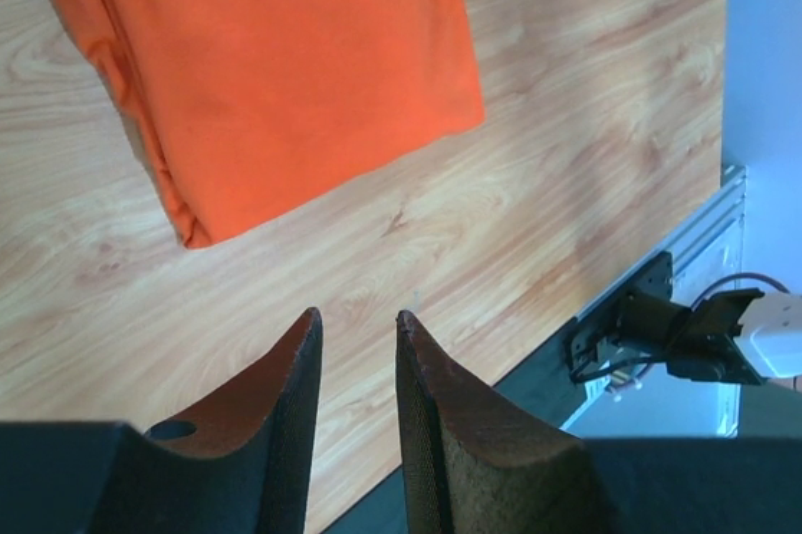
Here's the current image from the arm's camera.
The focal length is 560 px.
depth at the orange cloth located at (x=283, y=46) = 292 millimetres.
lateral correction for the orange cloth = Left.
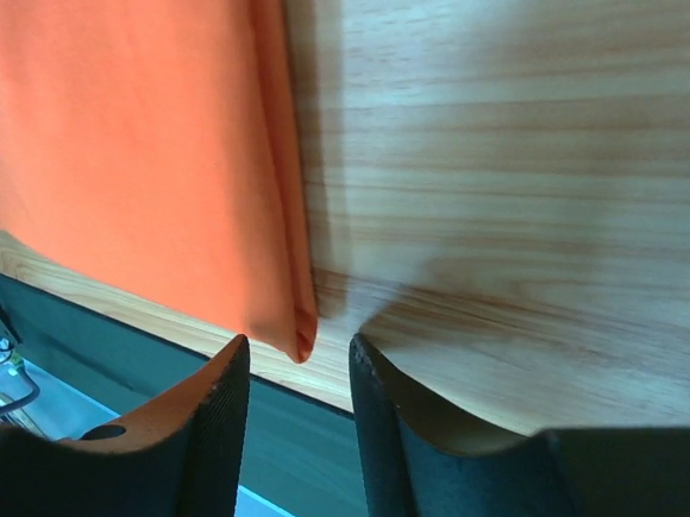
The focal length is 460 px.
depth at the orange cloth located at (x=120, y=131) = 141 millimetres.
lateral correction for the orange cloth = Left.
